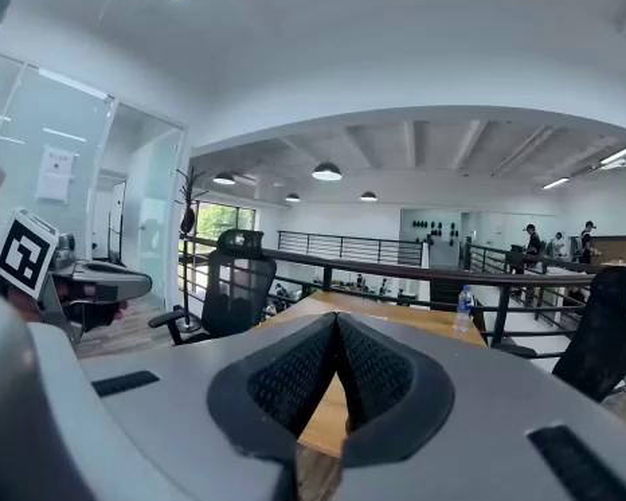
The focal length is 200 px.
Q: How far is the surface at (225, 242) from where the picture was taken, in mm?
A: It's about 1326 mm away.
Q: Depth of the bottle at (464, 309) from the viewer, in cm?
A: 83.6 cm from the camera.
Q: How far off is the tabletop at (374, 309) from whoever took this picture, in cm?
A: Depth: 116.6 cm.
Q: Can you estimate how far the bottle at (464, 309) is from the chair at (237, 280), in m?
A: 1.303 m or so.
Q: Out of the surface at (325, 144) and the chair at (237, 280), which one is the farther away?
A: It would be the surface at (325, 144).
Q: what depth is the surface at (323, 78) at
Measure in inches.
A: About 55.9 in.
